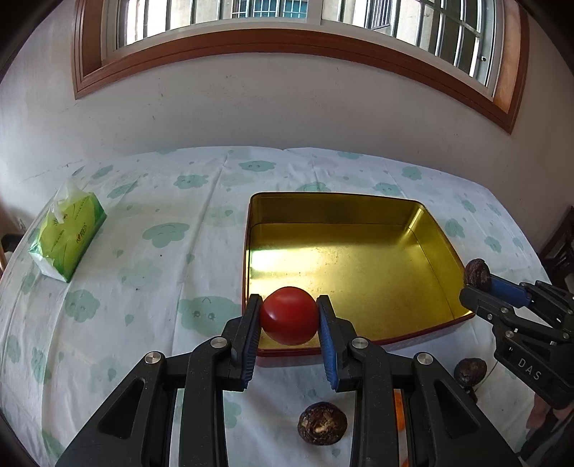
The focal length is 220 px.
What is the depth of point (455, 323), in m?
0.158
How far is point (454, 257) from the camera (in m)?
0.206
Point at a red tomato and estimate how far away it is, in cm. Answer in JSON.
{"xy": [290, 313], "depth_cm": 10.1}
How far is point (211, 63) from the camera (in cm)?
38.8
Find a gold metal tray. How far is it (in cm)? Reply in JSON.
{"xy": [387, 268], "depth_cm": 24.9}
